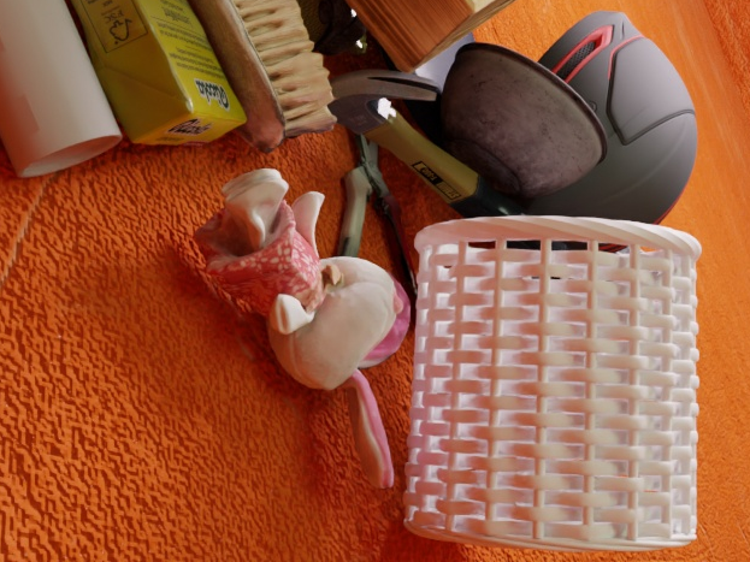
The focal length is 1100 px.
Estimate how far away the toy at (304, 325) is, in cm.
65.2
